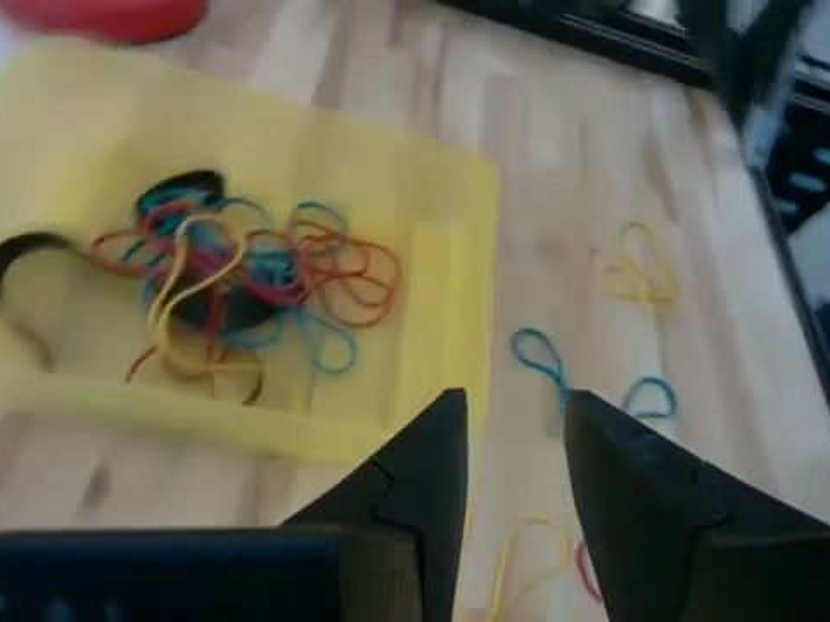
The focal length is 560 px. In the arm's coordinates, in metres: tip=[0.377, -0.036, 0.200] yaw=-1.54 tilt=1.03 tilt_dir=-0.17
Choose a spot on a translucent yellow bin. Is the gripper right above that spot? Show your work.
Translucent yellow bin: pixel (92, 121)
Where the gripper would land: (363, 599)
Error right in the picture ≈ -0.191 m
Error up in the picture ≈ 0.235 m
Picture right, in the arm's axes = (cos(yaw), sin(yaw)) = (cos(-1.54), sin(-1.54)) = (0.031, -1.000)
Picture up, in the arm's axes = (-sin(yaw), cos(yaw)) = (1.000, 0.031)
Move = error right × picture right + error up × picture up = -0.191 × (0.031, -1.000) + 0.235 × (1.000, 0.031) = (0.229, 0.198) m
New position = tip + move = (0.377, -0.036) + (0.229, 0.198) = (0.606, 0.162) m
Length of the move = √(0.229² + 0.198²) = 0.303 m
Lined up (within 0.02 m)? 0.303 ≥ 0.02, so no
